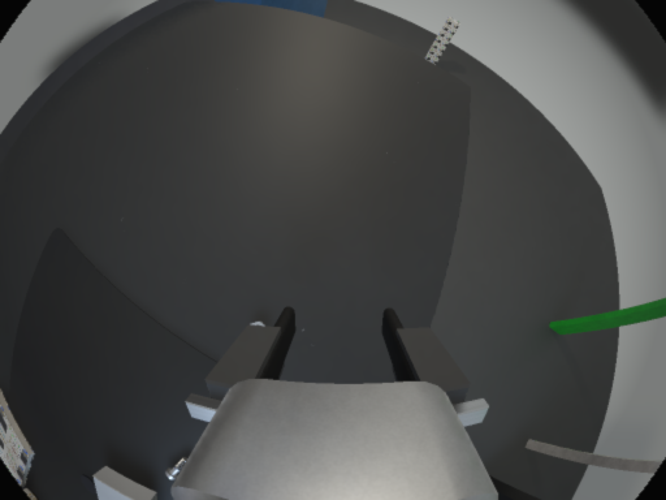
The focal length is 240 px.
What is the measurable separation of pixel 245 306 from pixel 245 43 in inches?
15.82

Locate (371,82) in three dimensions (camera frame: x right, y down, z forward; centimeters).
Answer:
(5.6, -24.2, 29.3)

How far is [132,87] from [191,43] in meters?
0.138

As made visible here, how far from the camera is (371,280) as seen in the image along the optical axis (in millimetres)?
204

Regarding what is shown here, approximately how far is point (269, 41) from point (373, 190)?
329mm

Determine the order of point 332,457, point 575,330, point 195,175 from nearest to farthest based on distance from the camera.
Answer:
point 332,457 → point 195,175 → point 575,330

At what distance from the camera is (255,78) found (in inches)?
9.98

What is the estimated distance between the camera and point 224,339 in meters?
0.166

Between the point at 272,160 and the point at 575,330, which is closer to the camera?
the point at 272,160

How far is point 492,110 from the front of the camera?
189.2 centimetres

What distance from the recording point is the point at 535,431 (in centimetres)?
97.5

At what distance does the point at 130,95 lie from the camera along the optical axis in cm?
21.2

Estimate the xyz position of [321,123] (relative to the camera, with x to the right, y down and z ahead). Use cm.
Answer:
(-1.2, -14.2, 24.7)

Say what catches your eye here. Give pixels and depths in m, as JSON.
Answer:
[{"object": "bolt", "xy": [176, 469], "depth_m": 0.111}]

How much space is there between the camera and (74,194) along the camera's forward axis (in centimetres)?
16.1

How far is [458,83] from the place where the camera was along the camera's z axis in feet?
1.189

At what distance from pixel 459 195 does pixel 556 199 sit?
103.64 inches

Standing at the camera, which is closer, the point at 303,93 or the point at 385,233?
the point at 385,233
